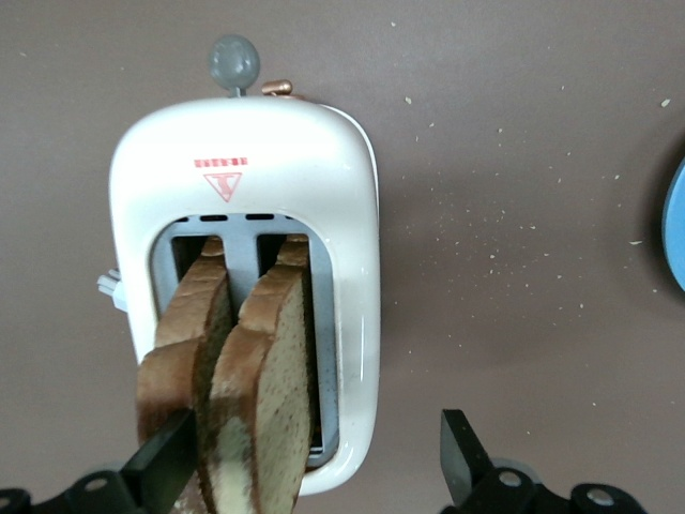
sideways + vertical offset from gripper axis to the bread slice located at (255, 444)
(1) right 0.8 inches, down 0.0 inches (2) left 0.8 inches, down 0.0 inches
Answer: 2
